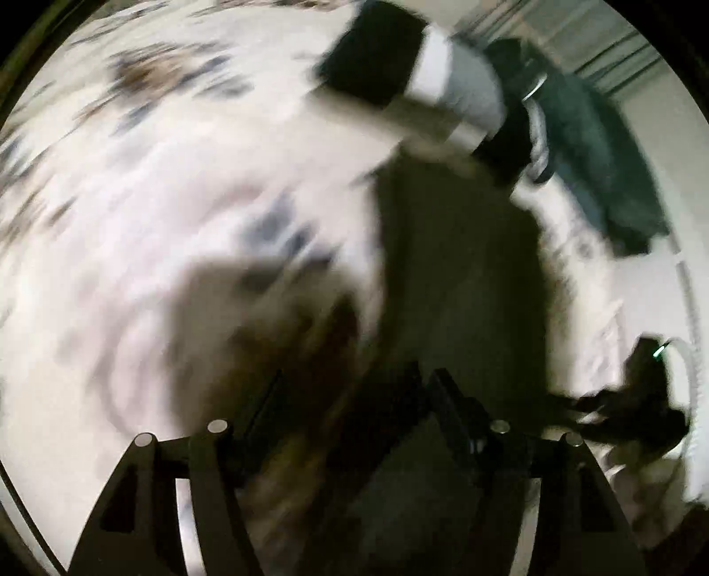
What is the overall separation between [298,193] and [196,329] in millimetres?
124

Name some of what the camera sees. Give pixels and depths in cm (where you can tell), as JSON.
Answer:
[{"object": "dark green garment", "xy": [461, 284]}, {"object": "floral cloth-covered table", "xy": [133, 186], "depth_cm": 13.6}]

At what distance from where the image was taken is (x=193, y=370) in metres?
0.135

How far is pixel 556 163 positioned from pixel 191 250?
2.252 feet

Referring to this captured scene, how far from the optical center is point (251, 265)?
16.7 cm

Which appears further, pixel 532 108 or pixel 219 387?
pixel 532 108

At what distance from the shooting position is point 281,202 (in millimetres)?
188

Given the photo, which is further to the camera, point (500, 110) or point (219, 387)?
point (500, 110)

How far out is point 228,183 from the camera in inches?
6.78

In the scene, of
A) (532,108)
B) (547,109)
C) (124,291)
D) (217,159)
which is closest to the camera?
(124,291)

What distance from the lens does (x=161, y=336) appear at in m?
0.131

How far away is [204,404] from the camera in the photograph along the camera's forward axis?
13.3cm

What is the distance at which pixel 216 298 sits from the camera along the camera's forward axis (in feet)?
0.498

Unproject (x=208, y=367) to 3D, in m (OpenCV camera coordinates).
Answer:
(-0.087, 0.041, 0.140)

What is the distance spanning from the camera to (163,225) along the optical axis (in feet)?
0.472

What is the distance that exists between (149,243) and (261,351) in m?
0.104

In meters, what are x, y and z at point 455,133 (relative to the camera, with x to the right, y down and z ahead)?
(0.098, -0.162, 0.219)
